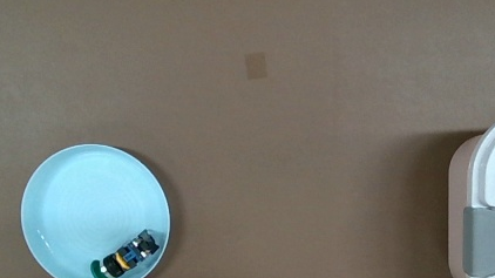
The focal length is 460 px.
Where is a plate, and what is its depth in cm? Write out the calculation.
Pixel: (90, 198)
Edge pixels: (21, 218), (169, 218)
Apparent span = 169 - 21 = 148 px
Physical span ≈ 18.6 cm
Distance = focal length · physical span / apparent span = 460 · 18.6 / 148 = 57.8 cm
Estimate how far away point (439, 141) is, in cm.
55.3
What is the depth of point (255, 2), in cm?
53.4
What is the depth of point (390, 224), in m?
0.570
